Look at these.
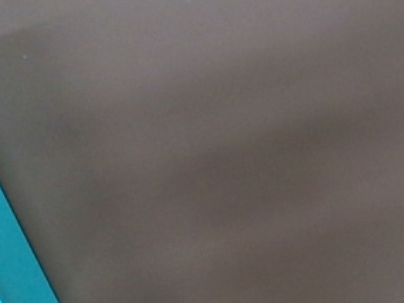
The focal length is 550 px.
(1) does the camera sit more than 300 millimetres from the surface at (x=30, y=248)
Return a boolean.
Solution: True
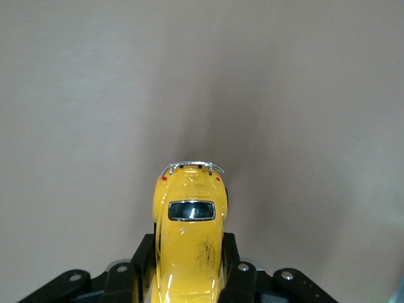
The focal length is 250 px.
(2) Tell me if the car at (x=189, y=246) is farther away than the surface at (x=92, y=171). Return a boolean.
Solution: False
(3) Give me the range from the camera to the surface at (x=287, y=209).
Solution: Approximately 292 millimetres
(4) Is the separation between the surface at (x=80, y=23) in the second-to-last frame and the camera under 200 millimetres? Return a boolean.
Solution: False
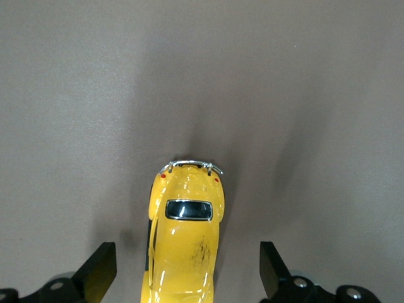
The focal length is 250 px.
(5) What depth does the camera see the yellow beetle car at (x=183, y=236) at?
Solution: Approximately 132 millimetres
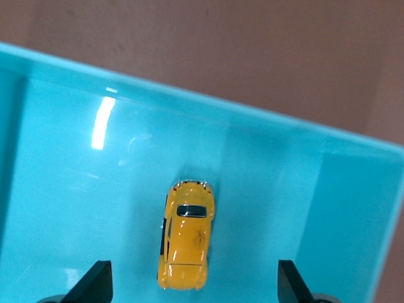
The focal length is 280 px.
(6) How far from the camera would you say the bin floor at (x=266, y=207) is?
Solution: Approximately 278 millimetres
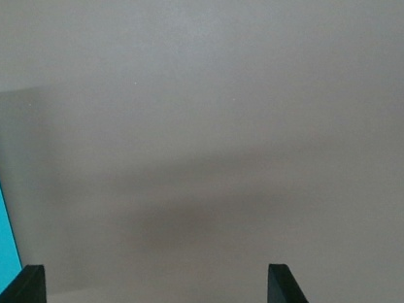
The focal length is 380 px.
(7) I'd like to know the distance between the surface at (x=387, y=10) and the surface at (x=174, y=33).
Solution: Approximately 312 millimetres
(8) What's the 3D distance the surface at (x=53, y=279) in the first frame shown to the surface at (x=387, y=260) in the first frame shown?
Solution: Approximately 366 millimetres
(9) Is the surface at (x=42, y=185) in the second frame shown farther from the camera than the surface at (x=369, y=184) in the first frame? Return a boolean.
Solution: False
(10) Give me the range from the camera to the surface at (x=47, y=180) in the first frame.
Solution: Approximately 586 millimetres
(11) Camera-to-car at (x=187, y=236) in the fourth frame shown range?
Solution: Approximately 231 millimetres
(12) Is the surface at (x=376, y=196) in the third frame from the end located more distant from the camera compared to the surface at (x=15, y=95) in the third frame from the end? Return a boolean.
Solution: True
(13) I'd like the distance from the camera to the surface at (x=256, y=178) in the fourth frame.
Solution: Approximately 272 millimetres
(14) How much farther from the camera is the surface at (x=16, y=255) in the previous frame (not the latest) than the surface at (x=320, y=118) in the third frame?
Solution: 87 millimetres
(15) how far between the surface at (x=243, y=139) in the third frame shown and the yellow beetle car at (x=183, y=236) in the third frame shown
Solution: Approximately 72 millimetres
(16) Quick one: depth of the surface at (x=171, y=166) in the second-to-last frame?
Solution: Approximately 260 millimetres
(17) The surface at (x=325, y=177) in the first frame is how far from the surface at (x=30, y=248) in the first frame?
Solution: Approximately 320 millimetres
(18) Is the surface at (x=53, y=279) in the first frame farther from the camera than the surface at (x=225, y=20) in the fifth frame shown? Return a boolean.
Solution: True
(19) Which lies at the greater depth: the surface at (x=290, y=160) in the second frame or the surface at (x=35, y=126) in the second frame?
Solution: The surface at (x=290, y=160) in the second frame
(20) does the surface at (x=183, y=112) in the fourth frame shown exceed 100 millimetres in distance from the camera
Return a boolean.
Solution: True
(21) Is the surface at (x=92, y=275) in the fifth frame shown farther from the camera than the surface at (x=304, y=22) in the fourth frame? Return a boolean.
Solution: True
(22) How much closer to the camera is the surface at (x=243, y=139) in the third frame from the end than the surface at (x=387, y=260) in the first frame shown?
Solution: 434 millimetres
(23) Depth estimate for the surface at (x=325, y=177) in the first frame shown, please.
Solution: Approximately 567 millimetres
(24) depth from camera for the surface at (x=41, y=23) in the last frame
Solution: Approximately 535 millimetres
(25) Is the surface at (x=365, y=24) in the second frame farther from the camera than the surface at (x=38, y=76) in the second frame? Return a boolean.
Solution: True
